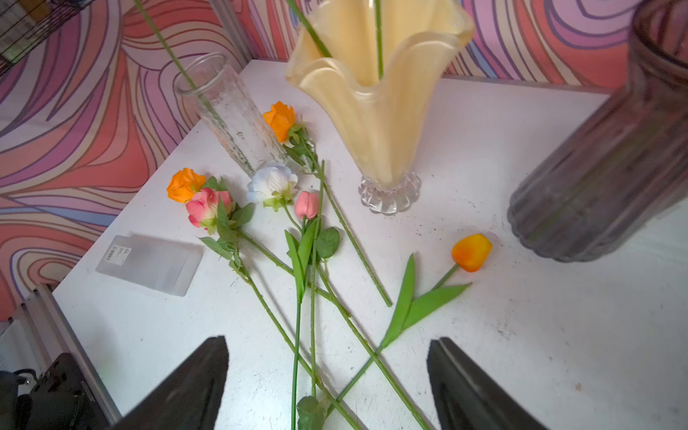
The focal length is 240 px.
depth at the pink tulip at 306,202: 379 millimeters.
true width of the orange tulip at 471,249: 44 millimeters.
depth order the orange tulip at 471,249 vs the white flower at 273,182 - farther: The white flower.
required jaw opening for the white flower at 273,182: 70 millimeters.
